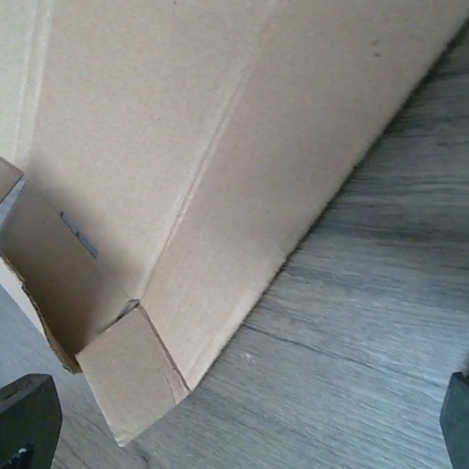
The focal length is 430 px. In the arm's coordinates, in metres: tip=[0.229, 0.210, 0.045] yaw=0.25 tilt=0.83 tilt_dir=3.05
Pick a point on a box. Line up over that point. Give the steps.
Box: at (209, 110)
Spot straight below the gripper: (342, 351)
Error right in the image: about -0.052 m
Error up in the image: about 0.068 m
Image right, in the arm's axes = (cos(yaw), sin(yaw)) = (cos(0.25), sin(0.25)) = (0.969, 0.247)
Image up, in the arm's axes = (-sin(yaw), cos(yaw)) = (-0.247, 0.969)
Move = error right * image right + error up * image up = -0.052 * (0.969, 0.247) + 0.068 * (-0.247, 0.969) = (-0.067, 0.053) m
Goal = tip + move = (0.229, 0.210) + (-0.067, 0.053) = (0.162, 0.263) m
Length of the move = sqrt((-0.067)^2 + 0.053^2) = 0.085 m
Lined up already (within 0.02 m)? 0.085 >= 0.02, so no
